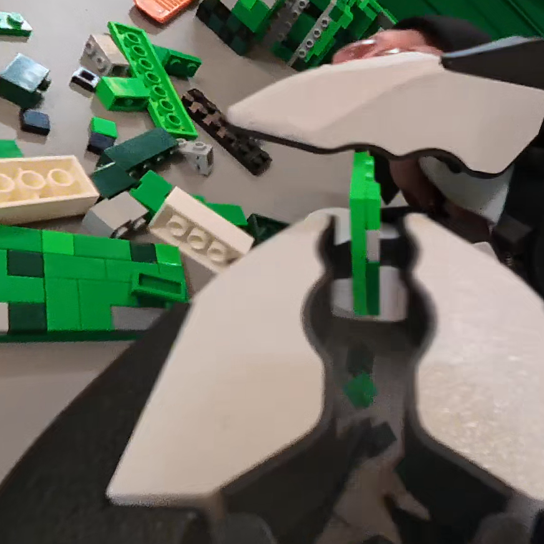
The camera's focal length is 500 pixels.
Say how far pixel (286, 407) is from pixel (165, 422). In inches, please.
0.7 inches
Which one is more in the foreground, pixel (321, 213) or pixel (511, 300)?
pixel (511, 300)
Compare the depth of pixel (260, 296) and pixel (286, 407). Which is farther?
pixel (260, 296)
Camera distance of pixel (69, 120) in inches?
7.7 inches
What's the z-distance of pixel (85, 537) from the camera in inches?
2.6 inches
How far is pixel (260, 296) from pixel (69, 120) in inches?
5.2 inches
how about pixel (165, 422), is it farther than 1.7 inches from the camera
yes
